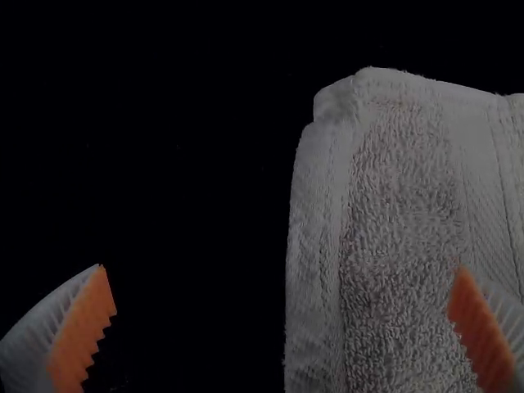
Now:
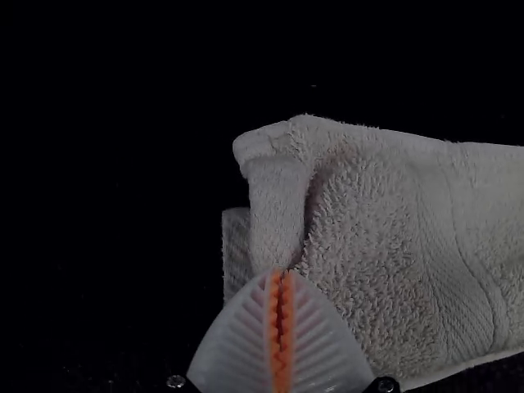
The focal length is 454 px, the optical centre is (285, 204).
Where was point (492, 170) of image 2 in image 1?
out of view
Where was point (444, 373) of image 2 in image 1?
out of view
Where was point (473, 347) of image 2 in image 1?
out of view
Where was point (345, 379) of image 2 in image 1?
out of view
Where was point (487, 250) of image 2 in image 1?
out of view
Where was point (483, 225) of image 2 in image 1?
out of view
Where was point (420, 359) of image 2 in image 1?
out of view
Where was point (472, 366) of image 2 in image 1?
out of view
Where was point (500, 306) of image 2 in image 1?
out of view
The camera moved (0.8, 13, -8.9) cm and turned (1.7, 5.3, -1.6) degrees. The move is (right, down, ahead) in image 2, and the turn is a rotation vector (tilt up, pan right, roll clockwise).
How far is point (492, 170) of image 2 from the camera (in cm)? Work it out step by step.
In image 1: out of view, so can't triangulate
Estimated depth: about 16.4 cm
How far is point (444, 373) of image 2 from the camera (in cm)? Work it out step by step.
In image 1: out of view, so can't triangulate
Estimated depth: about 14.1 cm
